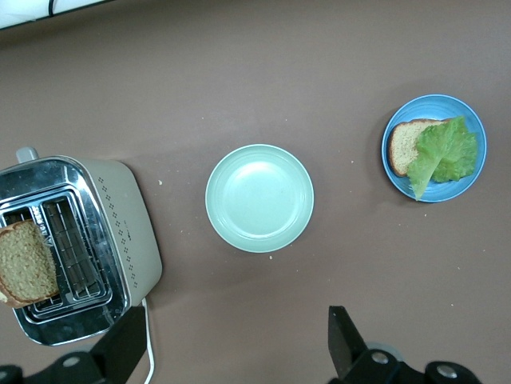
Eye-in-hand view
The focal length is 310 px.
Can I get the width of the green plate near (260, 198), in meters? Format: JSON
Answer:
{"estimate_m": 0.200}
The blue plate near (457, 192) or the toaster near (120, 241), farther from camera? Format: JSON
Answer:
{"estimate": "blue plate"}
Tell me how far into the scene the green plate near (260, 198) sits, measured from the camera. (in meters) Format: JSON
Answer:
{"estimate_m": 0.585}
